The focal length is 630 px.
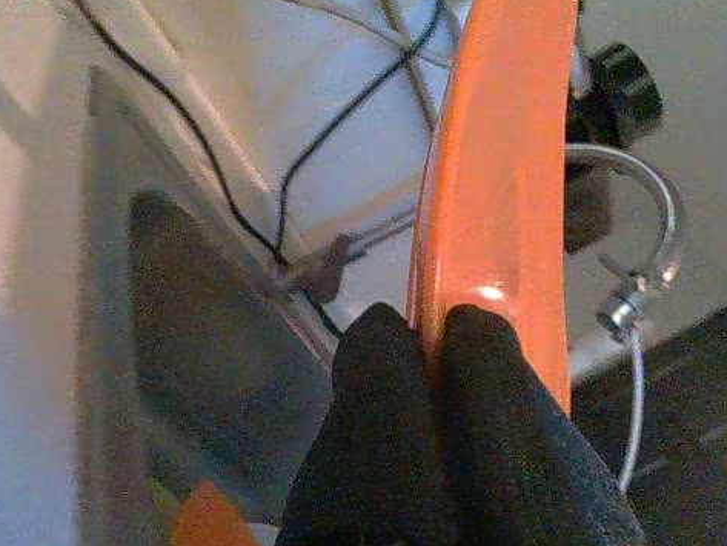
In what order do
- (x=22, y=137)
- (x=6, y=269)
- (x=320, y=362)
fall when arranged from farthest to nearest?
(x=320, y=362), (x=22, y=137), (x=6, y=269)

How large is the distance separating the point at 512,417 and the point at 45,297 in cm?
19.2

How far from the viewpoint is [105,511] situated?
0.181m

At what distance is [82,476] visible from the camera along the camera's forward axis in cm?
18.1

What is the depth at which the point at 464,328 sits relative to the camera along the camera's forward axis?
0.283 feet

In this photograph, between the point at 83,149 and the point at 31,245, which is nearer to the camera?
the point at 31,245

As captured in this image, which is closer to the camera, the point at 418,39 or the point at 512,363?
the point at 512,363

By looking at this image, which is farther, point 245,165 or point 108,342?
point 245,165

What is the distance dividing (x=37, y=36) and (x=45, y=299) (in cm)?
18.9

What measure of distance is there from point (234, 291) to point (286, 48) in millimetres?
202

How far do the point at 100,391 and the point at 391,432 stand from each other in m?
0.175

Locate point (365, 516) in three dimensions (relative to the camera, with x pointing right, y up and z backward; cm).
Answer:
(0.0, -2.4, -6.0)

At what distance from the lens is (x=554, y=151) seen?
0.162 meters

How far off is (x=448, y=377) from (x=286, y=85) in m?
0.476

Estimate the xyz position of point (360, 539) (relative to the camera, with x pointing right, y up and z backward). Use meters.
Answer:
(0.000, -0.026, -0.059)

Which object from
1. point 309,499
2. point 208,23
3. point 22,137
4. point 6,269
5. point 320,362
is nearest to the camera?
point 309,499

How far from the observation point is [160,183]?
16.20 inches

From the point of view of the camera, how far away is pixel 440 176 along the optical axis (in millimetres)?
95

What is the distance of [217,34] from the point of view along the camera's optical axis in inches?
18.74

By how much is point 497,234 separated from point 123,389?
0.160 metres

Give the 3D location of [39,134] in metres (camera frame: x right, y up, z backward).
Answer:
(-0.144, 0.061, -0.275)

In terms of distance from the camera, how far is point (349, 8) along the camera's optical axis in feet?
1.593

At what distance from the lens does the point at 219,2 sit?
460 mm
